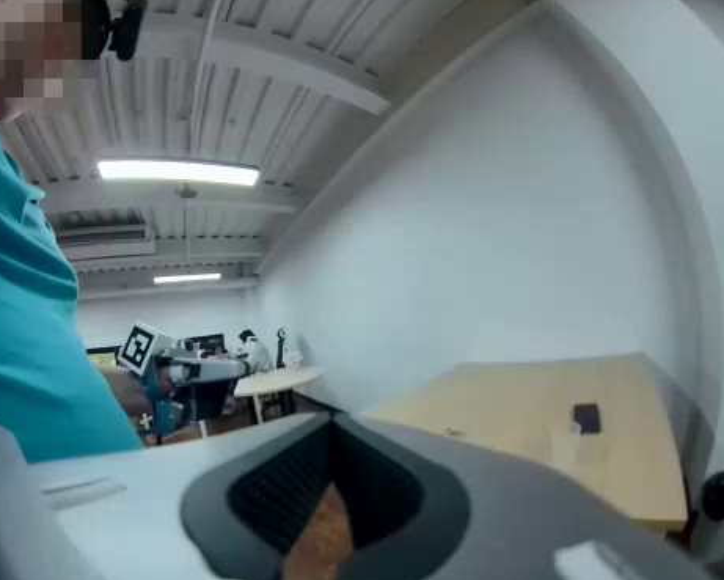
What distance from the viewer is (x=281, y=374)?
1962mm

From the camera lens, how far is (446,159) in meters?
1.431

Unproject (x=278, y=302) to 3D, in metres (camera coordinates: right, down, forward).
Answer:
(-1.435, 0.211, 3.924)

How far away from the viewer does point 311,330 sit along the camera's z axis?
3.038 m

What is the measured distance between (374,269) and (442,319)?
0.747m

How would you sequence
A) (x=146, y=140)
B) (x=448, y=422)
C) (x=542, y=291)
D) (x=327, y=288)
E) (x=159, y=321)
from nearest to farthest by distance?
(x=448, y=422) < (x=542, y=291) < (x=146, y=140) < (x=327, y=288) < (x=159, y=321)

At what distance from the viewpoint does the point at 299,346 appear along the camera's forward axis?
11.169 ft

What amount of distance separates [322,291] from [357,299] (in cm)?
63.9

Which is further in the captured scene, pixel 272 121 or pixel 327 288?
pixel 327 288

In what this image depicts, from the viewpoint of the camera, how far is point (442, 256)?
1.543m

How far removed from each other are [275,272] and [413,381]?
302.4cm

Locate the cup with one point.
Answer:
[569,448]

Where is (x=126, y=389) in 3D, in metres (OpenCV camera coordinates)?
(-0.344, 0.145, 0.233)

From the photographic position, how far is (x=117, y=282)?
329.4 centimetres

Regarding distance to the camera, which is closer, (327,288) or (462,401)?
(462,401)

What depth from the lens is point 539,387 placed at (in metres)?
0.776

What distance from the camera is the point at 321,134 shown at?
2.088 m

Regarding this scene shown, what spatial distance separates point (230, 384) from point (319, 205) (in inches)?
104.01
